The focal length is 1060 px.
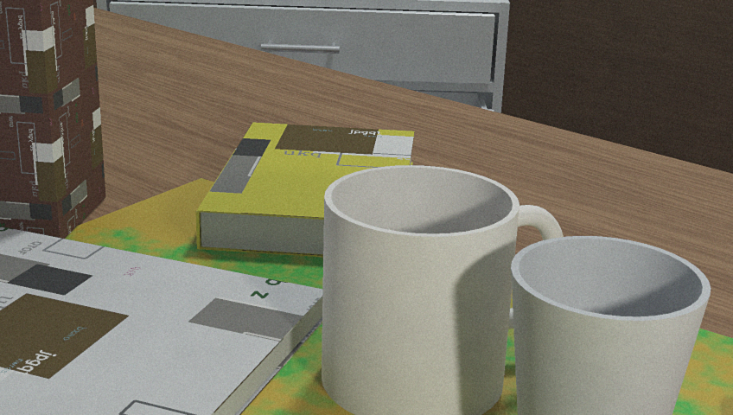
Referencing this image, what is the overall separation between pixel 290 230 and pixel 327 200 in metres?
0.169

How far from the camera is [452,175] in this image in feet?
1.705

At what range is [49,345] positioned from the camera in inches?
19.84

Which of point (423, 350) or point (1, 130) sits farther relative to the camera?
point (1, 130)

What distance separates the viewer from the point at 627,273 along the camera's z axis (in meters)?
0.446

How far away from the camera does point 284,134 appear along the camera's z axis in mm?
784

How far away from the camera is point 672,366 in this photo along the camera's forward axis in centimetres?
39.6

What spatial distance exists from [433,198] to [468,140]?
34.9 cm

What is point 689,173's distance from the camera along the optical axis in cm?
81.1

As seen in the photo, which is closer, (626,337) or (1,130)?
(626,337)

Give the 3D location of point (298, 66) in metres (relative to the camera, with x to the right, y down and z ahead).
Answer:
(-0.069, -0.143, 1.078)

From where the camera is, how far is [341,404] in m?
0.491

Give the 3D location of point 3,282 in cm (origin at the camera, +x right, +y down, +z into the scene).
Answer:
(-19.3, 4.0, 56.4)

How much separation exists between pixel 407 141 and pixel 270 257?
0.178 m

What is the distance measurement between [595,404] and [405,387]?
0.327 feet

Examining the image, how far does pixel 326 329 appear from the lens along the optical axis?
494 millimetres

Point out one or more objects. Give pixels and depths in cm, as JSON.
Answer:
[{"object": "book", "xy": [289, 185], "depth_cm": 68.6}, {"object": "mug", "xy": [419, 289], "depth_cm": 45.2}]

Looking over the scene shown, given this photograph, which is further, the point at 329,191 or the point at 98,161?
the point at 98,161
